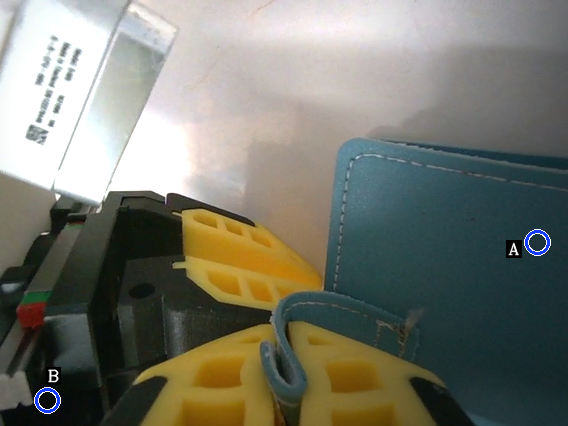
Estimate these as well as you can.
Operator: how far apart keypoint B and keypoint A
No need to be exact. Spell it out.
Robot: One hundred fifteen millimetres
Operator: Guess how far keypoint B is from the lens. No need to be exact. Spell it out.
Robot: Seventy-seven millimetres
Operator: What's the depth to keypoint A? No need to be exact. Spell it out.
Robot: Seventy-six millimetres
